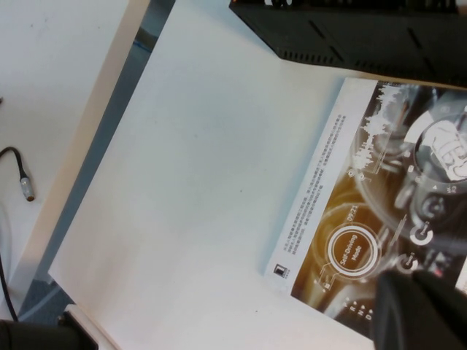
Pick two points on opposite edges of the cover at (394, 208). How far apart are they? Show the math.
Physical span ≈ 18.7 cm
Edges: (348, 325), (443, 89)
Apparent span = √((443 - 348)² + (325 - 89)²) = 254 px
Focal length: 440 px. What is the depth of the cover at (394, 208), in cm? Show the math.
Distance = focal length × physical span / apparent span = 440 × 18.7 / 254 = 32.4 cm
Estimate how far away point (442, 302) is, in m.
0.096
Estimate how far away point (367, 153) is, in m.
0.353
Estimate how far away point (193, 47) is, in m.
0.531
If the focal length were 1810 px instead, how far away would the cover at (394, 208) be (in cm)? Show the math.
Distance = focal length × physical span / apparent span = 1810 × 18.7 / 254 = 133.3 cm
